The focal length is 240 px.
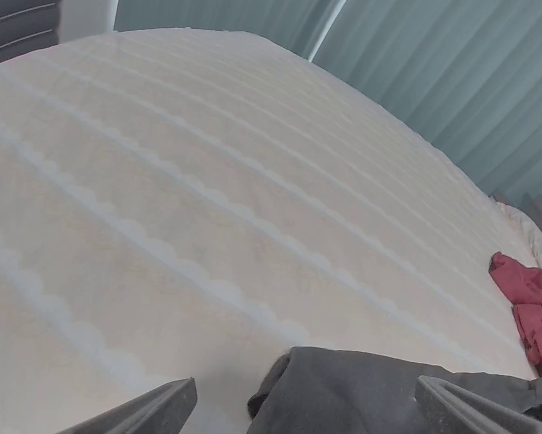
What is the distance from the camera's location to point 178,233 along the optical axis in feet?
0.606

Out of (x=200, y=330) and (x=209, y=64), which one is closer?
(x=200, y=330)

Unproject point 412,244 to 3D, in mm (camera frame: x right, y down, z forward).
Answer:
(198, 34, 300)

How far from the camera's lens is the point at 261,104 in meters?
0.417

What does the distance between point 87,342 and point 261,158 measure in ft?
0.826

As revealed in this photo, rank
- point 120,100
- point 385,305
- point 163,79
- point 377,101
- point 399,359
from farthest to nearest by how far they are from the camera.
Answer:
point 377,101, point 163,79, point 120,100, point 385,305, point 399,359

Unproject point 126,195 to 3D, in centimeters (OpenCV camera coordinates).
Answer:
(-12.2, -2.1, 19.2)

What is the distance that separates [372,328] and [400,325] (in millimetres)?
40

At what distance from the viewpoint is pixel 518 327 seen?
0.279m

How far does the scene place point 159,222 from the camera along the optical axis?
0.185m

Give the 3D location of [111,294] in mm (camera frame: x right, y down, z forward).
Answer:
(-104, 44, 135)

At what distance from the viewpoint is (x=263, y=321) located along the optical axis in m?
0.157

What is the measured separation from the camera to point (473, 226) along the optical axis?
0.492 meters

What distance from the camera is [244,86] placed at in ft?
1.488

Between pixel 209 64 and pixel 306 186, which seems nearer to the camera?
pixel 306 186

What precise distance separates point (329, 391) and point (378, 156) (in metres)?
0.470

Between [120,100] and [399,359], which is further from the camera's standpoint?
[120,100]

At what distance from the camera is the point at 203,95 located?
367 millimetres

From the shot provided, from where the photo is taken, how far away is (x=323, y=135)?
0.428 m

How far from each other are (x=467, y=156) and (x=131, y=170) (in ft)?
5.327

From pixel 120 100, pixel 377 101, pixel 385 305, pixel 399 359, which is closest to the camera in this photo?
pixel 399 359

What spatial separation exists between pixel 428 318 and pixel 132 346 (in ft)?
0.912

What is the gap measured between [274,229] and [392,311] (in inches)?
5.55
